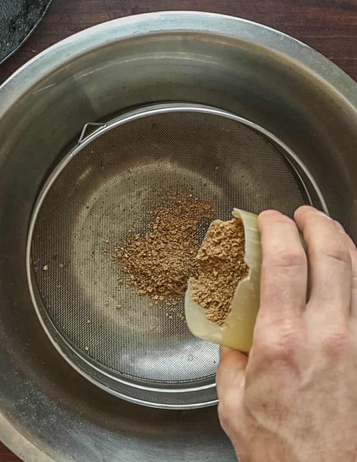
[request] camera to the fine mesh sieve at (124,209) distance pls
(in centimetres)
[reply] The fine mesh sieve at (124,209) sits about 48 centimetres away.
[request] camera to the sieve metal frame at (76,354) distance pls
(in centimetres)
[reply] The sieve metal frame at (76,354) sits about 47 centimetres away.
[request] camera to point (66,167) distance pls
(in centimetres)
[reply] Point (66,167) sits about 47 centimetres away.
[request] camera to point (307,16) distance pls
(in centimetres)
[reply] Point (307,16) sits about 45 centimetres away.
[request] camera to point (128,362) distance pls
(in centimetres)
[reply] Point (128,362) sits about 48 centimetres away.
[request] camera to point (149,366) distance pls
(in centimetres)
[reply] Point (149,366) sits about 48 centimetres away.
